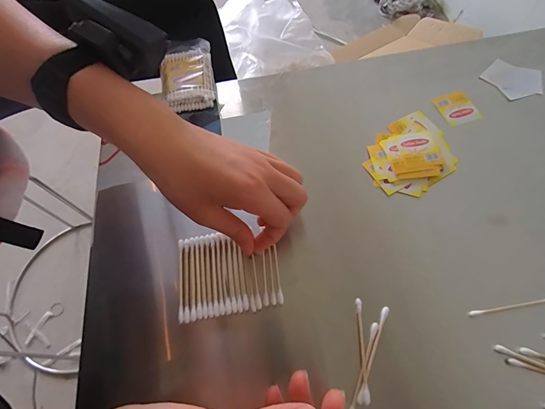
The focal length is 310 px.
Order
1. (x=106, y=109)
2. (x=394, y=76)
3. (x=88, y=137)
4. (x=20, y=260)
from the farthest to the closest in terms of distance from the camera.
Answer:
1. (x=88, y=137)
2. (x=20, y=260)
3. (x=394, y=76)
4. (x=106, y=109)

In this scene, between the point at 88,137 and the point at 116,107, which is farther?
the point at 88,137

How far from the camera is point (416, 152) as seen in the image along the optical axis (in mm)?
313

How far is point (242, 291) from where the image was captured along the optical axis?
262 millimetres

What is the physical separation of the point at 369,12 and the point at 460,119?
1053 millimetres

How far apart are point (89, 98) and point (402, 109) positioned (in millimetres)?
301

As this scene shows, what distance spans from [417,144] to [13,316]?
2.961ft

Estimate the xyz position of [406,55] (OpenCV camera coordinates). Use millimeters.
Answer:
(162, -180, 379)

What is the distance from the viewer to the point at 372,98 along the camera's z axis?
0.355m

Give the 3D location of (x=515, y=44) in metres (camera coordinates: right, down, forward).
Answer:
(0.295, -0.195, 0.380)

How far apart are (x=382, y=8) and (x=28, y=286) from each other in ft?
4.589

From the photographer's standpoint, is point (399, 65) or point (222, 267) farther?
point (399, 65)

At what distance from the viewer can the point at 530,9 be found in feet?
3.443

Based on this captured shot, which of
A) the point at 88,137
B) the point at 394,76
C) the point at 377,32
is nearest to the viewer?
the point at 394,76

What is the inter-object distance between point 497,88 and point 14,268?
39.79 inches

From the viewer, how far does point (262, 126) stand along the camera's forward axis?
34.7 centimetres

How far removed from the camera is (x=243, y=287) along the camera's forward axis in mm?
264

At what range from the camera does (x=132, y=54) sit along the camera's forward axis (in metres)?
0.227

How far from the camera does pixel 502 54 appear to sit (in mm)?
375

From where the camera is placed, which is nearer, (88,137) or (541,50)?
(541,50)

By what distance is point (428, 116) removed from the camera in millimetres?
340

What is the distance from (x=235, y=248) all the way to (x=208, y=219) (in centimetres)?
5.1

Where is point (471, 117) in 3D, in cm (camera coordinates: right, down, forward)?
(21.5, -9.4, 33.8)
